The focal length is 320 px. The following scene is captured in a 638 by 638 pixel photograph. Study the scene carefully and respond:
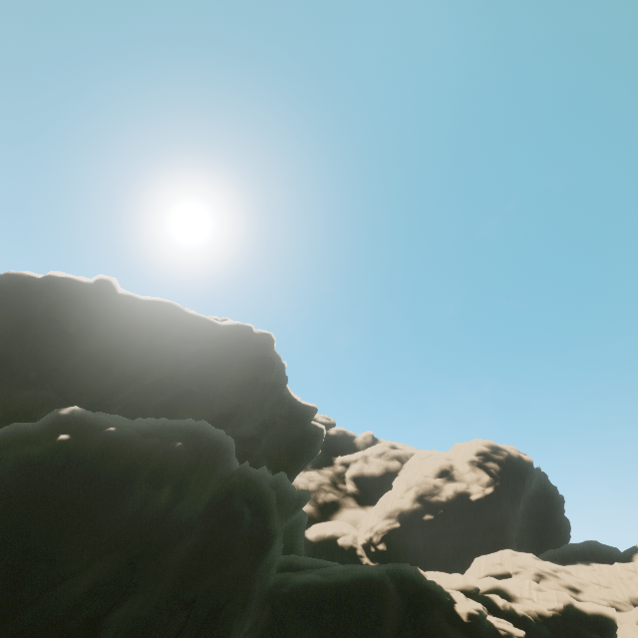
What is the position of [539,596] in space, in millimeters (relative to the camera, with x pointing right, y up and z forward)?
(16050, -20180, 23188)

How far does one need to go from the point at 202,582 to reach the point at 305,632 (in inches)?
232

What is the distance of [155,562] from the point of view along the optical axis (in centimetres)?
1305

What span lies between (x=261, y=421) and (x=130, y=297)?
21762 mm

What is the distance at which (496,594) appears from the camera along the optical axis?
22.7 m

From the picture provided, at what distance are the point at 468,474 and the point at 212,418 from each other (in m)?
63.0

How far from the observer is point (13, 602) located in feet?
32.6

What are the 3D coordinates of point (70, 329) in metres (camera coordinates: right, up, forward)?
(-25.24, -1.06, 32.38)

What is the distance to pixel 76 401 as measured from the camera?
29.2 m

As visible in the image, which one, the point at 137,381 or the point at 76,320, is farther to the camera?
the point at 76,320

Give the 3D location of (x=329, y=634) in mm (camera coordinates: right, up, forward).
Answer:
(491, -14797, 14961)

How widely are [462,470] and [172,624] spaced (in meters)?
76.3

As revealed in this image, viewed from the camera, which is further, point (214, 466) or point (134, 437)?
point (214, 466)

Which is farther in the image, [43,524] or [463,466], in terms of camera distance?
[463,466]

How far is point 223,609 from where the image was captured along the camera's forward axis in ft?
40.8

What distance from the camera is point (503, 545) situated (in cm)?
6100

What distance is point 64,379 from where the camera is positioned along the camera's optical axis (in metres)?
29.8

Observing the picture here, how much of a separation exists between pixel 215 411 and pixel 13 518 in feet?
84.1

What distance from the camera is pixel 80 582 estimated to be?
38.7 feet

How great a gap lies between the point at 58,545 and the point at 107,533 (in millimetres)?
1730

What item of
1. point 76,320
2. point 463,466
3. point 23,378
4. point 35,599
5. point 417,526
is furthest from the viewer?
point 463,466

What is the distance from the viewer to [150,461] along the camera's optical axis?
13.3m

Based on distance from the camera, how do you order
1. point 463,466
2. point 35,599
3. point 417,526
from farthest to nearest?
point 463,466, point 417,526, point 35,599
